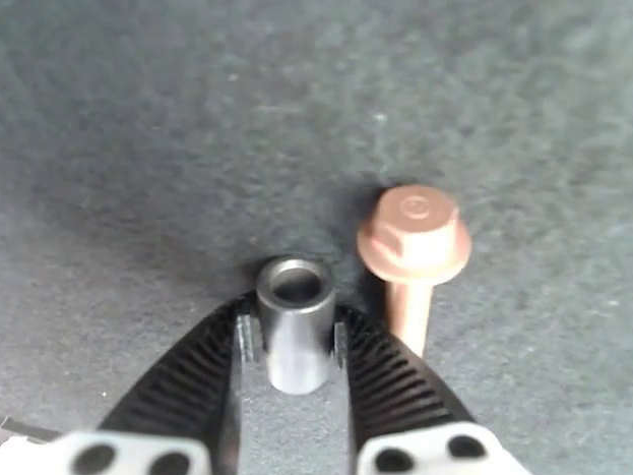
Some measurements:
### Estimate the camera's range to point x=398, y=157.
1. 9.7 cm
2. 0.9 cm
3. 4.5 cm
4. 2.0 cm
1

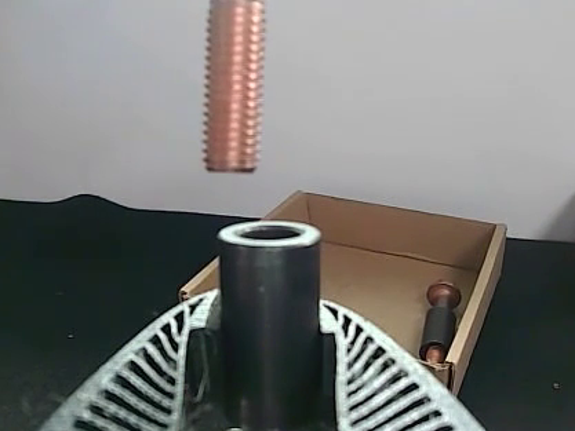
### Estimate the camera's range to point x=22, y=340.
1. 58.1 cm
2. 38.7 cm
2

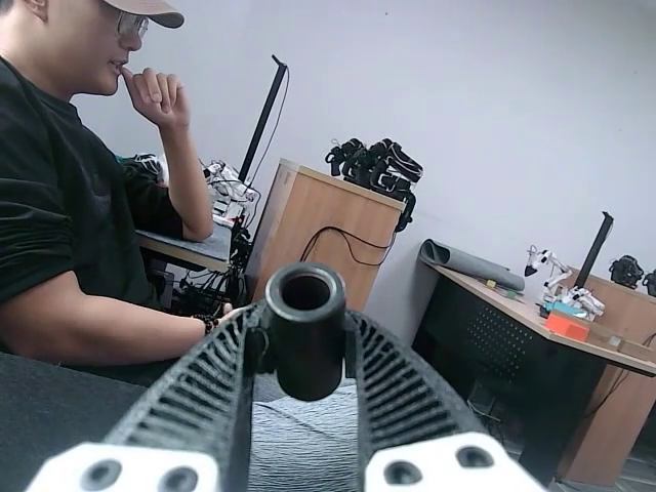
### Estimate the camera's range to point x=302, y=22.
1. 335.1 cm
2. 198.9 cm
2

